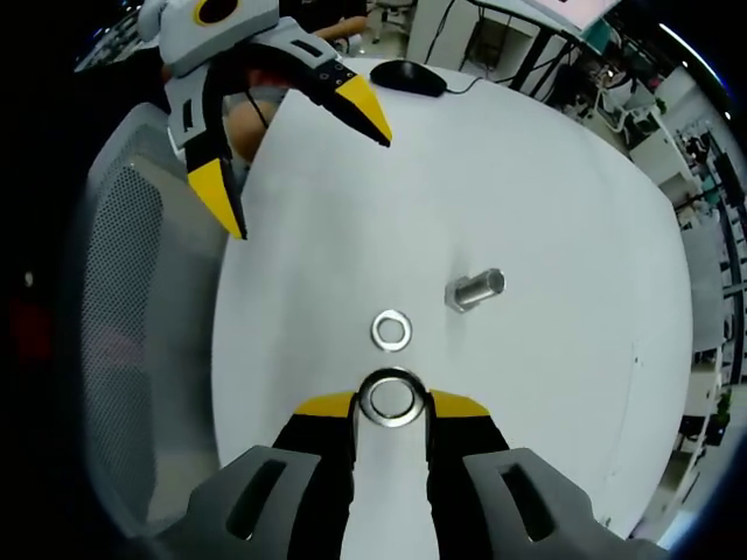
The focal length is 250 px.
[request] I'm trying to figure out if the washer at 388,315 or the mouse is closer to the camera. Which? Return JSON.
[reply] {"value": "washer"}
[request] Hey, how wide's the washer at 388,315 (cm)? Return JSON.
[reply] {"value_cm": 3.4}
